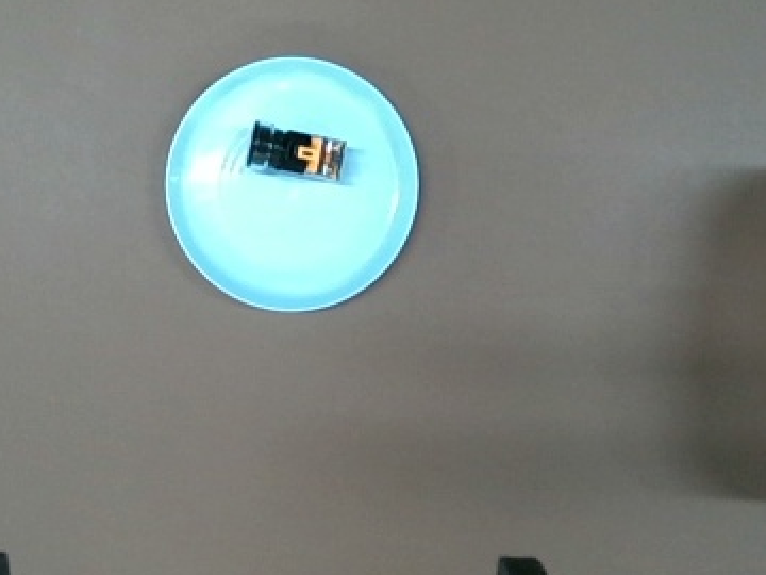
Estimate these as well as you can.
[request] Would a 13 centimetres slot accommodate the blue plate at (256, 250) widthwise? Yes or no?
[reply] No
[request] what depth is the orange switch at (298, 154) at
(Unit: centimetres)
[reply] 58.4 centimetres
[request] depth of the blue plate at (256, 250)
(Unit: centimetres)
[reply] 62.2 centimetres
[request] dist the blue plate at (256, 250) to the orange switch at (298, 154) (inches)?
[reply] 3.2 inches
